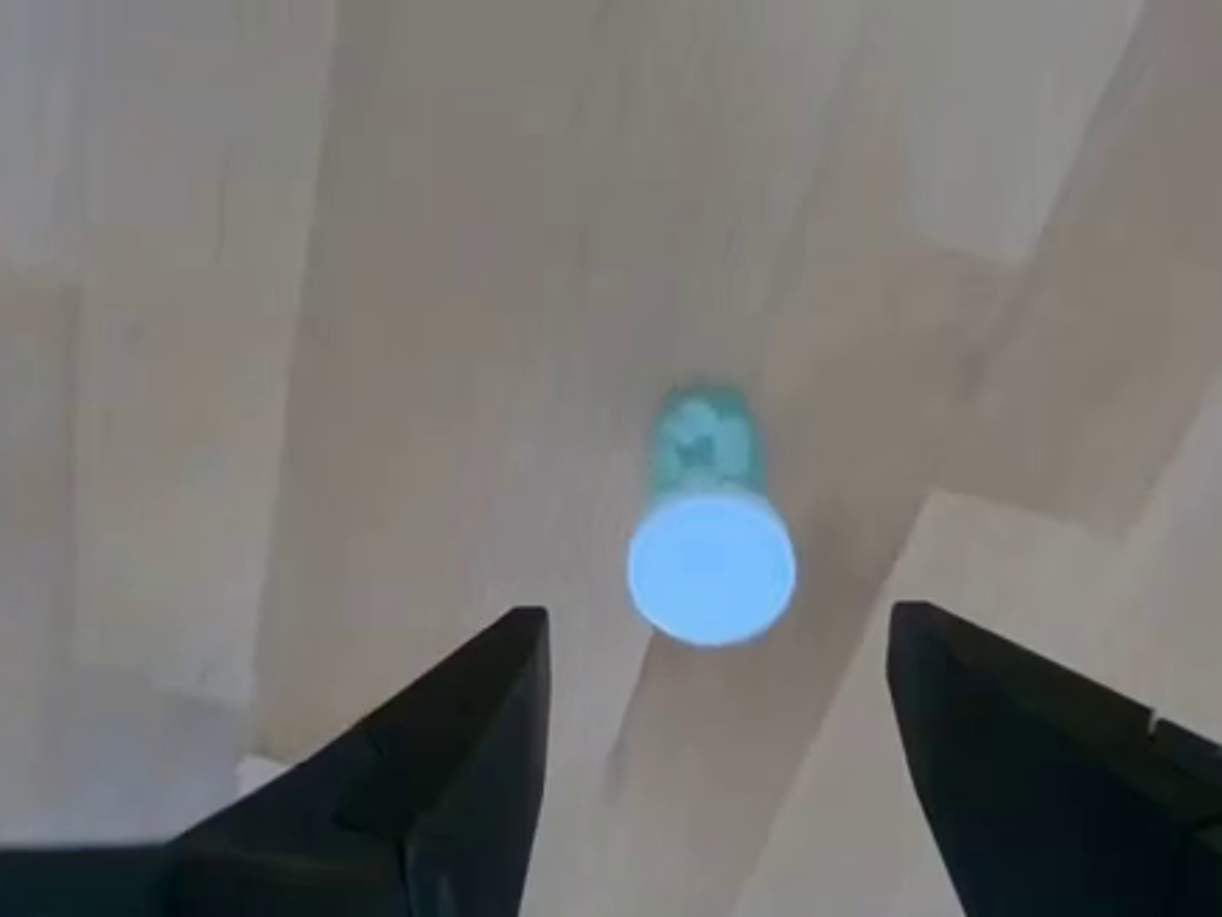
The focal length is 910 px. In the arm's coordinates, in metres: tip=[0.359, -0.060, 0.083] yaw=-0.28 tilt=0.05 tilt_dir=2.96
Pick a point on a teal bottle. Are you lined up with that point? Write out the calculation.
Teal bottle: at (713, 562)
Where the gripper would land: (707, 547)
Offset right in the picture ≈ 0.001 m
Offset up in the picture ≈ -0.002 m
Picture right, in the arm's axes = (cos(yaw), sin(yaw)) = (cos(-0.28), sin(-0.28)) = (0.961, -0.276)
Picture up, in the arm's axes = (-sin(yaw), cos(yaw)) = (0.276, 0.961)
Move = offset right · picture right + offset up · picture up = 0.001 · (0.961, -0.276) + (-0.002) · (0.276, 0.961) = (0.000, -0.002) m
Target = tip + move = (0.359, -0.060) + (0.000, -0.002) = (0.359, -0.062) m
Distance to move = √(0.000² + (-0.002)²) = 0.002 m
Lined up (within 0.02 m)? 0.002 < 0.02, so yes
